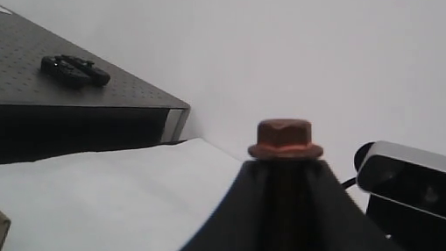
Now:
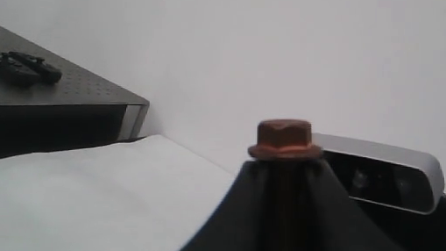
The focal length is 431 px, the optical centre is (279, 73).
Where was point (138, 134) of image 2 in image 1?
[180, 137]
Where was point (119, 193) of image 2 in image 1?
[163, 193]
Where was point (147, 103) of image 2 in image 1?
[188, 107]
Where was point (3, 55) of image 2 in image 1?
[56, 58]
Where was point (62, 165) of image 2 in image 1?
[110, 164]
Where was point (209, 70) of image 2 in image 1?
[249, 76]
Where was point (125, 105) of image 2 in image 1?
[168, 109]
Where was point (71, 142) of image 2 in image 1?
[117, 143]
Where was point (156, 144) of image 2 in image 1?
[196, 147]
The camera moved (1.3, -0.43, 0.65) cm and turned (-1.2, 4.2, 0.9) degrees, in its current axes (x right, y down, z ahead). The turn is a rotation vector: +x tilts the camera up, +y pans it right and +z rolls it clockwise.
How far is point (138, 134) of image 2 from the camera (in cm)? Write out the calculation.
In image 1: (180, 137)
Lens distortion: small
With the camera's turn undone = (180, 137) rotated by (1.2, -4.2, -0.9) degrees = (147, 131)
Parallax in x = 147 − 138 = 9 px, too small to triangulate
Estimated depth ≈ 90.0 cm
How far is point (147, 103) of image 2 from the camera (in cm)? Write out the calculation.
In image 1: (188, 107)
Lens distortion: small
With the camera's turn undone = (188, 107) rotated by (1.2, -4.2, -0.9) degrees = (155, 100)
Parallax in x = 155 − 147 = 8 px, too small to triangulate
Estimated depth ≈ 88.8 cm
